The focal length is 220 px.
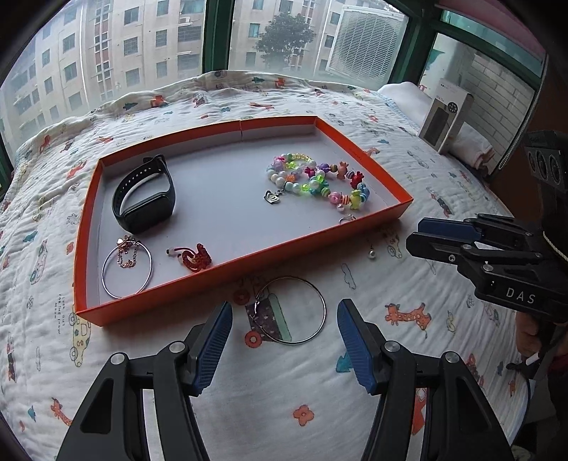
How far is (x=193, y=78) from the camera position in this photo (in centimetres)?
31.8

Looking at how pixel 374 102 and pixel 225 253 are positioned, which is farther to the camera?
pixel 374 102

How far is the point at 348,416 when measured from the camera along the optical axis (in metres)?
0.10

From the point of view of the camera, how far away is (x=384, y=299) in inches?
6.17

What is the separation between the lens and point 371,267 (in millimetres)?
173

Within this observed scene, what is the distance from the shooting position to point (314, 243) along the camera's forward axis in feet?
0.52

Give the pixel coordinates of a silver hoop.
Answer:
[291, 310]

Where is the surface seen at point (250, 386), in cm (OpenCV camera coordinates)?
(-2.0, 8.4, 11.1)

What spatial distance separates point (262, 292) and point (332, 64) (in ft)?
2.12

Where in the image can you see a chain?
(126, 264)

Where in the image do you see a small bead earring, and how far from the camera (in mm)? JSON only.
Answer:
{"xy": [371, 253], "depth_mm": 178}

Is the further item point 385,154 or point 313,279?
point 385,154

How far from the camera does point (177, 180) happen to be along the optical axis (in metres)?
0.20

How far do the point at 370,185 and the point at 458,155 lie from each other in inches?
15.92

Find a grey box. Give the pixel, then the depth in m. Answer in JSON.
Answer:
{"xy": [445, 113], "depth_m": 0.311}

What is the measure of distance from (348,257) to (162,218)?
16.2 centimetres

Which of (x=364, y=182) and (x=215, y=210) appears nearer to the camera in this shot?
(x=215, y=210)

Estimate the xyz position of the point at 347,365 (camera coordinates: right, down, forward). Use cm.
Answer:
(4.2, 7.8, 12.5)

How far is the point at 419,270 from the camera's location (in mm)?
179

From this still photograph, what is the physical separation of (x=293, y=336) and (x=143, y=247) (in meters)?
0.14

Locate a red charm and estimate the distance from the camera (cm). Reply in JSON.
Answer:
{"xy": [194, 256], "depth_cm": 14.9}

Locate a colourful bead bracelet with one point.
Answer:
(315, 182)

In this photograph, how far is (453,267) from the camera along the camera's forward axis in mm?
187
